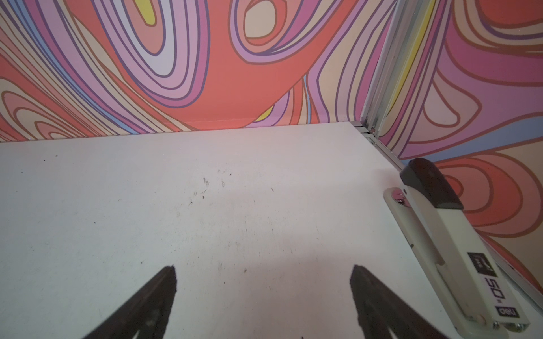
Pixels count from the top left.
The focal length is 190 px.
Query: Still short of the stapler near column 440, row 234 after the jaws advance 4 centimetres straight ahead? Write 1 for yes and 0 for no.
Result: 1
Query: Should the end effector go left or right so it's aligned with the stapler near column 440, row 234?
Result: right
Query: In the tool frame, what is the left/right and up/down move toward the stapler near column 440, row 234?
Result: right: 16.3 centimetres, down: 4.0 centimetres
